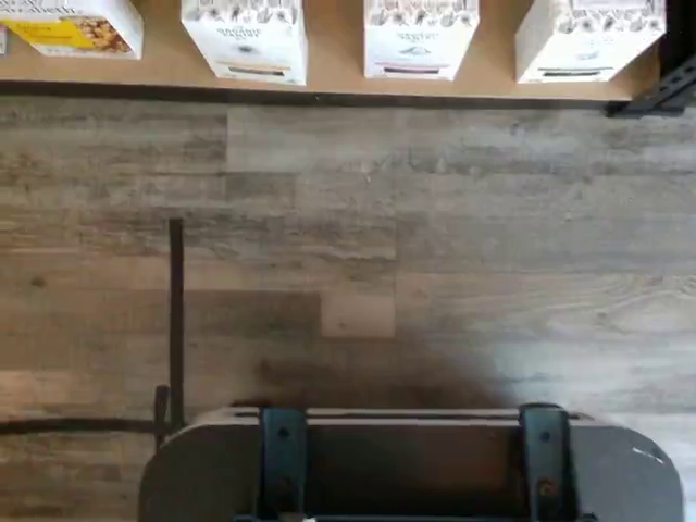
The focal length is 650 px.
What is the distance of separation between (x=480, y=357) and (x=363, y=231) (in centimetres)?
24.7

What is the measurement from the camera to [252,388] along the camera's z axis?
3.085ft

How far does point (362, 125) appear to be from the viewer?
95.7 cm

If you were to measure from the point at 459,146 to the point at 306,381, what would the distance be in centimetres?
40.6

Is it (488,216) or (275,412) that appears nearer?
(275,412)

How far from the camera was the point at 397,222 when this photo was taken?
94.9 centimetres

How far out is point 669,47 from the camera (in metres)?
0.84

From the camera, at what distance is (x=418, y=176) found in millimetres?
953

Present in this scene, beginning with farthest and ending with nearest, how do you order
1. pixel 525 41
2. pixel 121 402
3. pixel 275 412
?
pixel 121 402
pixel 525 41
pixel 275 412

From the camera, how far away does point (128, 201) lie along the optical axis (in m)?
0.95

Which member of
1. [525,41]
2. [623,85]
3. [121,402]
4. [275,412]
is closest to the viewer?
[275,412]

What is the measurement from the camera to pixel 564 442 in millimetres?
585

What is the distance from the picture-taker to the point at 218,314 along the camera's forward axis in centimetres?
94.5

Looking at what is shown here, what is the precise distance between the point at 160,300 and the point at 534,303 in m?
0.54

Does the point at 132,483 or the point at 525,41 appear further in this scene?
the point at 132,483

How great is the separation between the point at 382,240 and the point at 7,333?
0.55 metres

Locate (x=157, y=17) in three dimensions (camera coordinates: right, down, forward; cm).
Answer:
(-26.9, -34.2, 88.7)

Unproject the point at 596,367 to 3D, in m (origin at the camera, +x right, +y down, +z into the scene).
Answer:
(0.343, 0.135, 0.944)

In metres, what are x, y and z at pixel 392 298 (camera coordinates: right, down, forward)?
(0.050, 0.037, 0.944)

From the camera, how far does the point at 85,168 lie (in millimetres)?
954

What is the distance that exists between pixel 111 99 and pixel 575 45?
0.64m

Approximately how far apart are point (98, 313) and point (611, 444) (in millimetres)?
699

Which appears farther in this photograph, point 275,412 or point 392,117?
point 392,117
